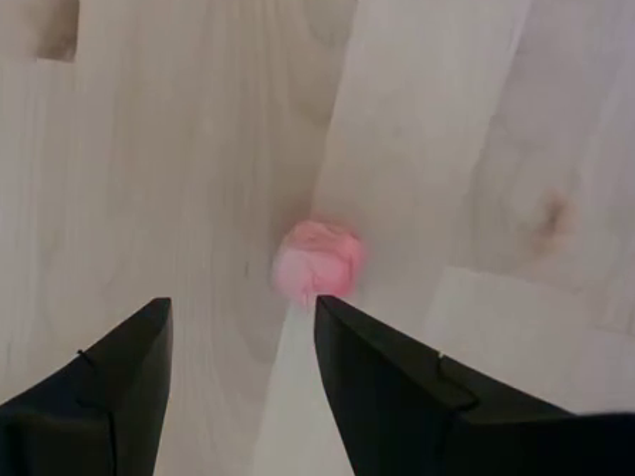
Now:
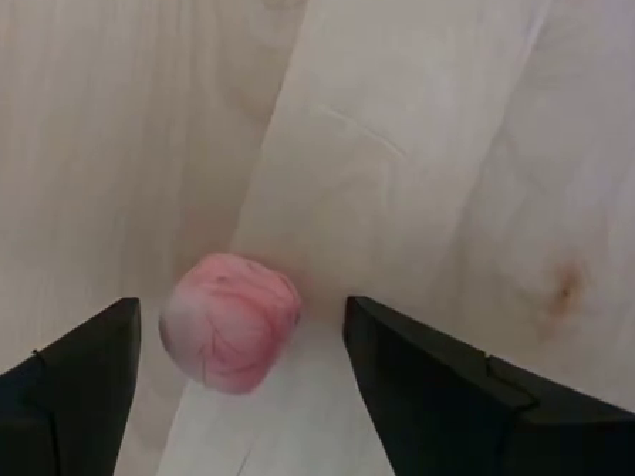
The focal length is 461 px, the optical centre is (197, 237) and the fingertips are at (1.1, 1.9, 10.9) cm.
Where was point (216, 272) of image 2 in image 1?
[306, 234]
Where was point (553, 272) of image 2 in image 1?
[542, 207]
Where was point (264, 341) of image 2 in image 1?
[345, 277]
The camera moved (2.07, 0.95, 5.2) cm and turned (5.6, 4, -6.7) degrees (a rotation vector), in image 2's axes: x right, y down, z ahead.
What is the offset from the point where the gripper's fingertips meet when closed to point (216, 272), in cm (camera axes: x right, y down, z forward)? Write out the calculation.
Match in image 1: (306, 234)
Lens distortion: small
Corrected for the turn = (306, 234) rotated by (-5.6, -4, 6.7) degrees = (270, 290)
Parallax in x = 270 - 216 = 54 px
Pixels from centre = 270 - 197 = 73 px
Depth = (focal length * move right - pixels from centre * move ahead) / parallax = (461 * 2.07 - 73 * 5.2) / 54 = (954.27 - 379.6) / 54 = 574.67 / 54 = 10.6 cm
Right of the camera = (x - centre x) * depth / focal length = (216 - 197) * 10.6 / 461 = 0.4 cm
Down from the camera = (y - centre y) * depth / focal length = (272 - 237) * 10.6 / 461 = 0.8 cm
Offset = (right, down, depth) - fingertips = (0.4, 0.8, 10.6) - (1.1, 1.9, 10.9) = (-0.7, -1.1, -0.3) cm
If I closed now, would that point be between the fingertips? maybe
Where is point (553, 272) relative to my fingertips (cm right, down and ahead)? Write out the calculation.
Match in image 1: (542, 207)
Lens distortion: small
Corrected for the turn = (542, 207) rotated by (-5.6, -4, 6.7) degrees = (494, 289)
Parallax in x = 494 - 553 = -59 px
Pixels from centre = 494 - 197 = 297 px
Depth = (focal length * move right - pixels from centre * move ahead) / parallax = (461 * 2.07 - 297 * 5.2) / (-59) = (954.27 - 1544.4) / (-59) = -590.13 / (-59) = 10.0 cm
Right of the camera = (x - centre x) * depth / focal length = (553 - 197) * 10.0 / 461 = 7.7 cm
Down from the camera = (y - centre y) * depth / focal length = (272 - 237) * 10.0 / 461 = 0.8 cm
Offset = (right, down, depth) - fingertips = (7.7, 0.8, 10.0) - (1.1, 1.9, 10.9) = (6.6, -1.1, -0.9) cm
If I closed now, would that point be between the fingertips? no
